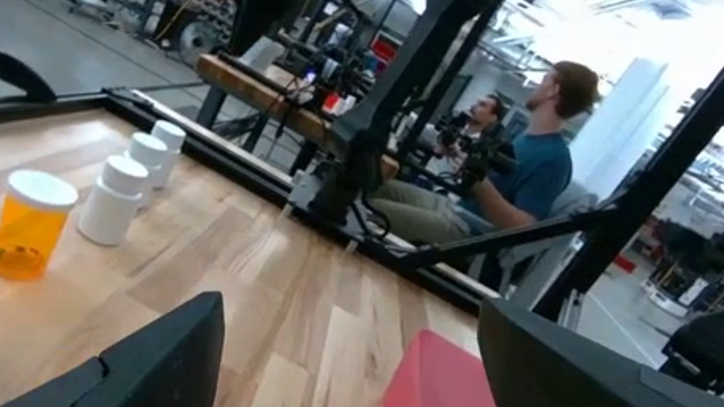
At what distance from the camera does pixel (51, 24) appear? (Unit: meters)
4.15 m.
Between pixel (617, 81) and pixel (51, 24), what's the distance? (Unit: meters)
4.73 m.
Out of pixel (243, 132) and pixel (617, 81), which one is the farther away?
Pixel (617, 81).
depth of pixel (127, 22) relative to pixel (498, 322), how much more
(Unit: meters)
4.41 m.
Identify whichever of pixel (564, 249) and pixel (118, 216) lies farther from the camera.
Pixel (564, 249).
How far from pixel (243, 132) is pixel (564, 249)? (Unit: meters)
1.68 m.
